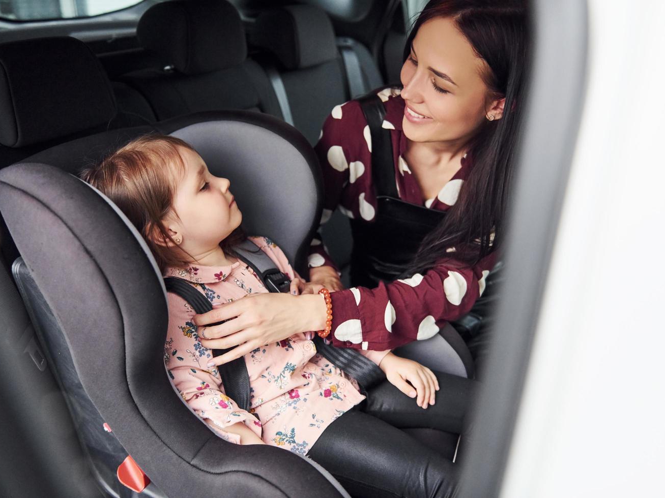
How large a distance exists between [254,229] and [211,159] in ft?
0.61

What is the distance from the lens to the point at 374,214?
1350mm

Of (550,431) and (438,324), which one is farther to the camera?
(438,324)

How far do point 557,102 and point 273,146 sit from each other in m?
0.75

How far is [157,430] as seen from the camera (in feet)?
2.65

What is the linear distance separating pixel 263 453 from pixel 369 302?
14.4 inches

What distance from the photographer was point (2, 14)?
1.78 metres

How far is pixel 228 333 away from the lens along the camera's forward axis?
3.02 feet

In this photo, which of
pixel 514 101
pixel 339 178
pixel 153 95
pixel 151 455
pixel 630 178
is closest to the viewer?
pixel 630 178

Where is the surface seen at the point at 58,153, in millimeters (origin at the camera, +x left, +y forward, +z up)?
(453, 907, 159)

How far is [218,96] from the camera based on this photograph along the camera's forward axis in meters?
1.88

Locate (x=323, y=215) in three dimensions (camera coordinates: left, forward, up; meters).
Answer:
(0.02, 1.37, 0.09)

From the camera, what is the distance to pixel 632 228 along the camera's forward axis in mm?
432

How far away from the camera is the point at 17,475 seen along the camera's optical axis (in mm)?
1028

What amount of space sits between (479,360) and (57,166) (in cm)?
104

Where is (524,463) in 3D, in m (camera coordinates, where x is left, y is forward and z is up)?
(-0.19, 0.54, -0.21)

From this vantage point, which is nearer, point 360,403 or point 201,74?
point 360,403

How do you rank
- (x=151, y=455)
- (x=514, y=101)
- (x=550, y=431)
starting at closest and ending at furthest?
(x=550, y=431) → (x=151, y=455) → (x=514, y=101)

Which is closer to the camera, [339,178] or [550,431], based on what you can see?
[550,431]

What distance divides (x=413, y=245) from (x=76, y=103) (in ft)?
2.67

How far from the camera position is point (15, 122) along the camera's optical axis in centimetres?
101

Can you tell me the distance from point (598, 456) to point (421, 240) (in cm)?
86

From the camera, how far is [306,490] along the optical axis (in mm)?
755
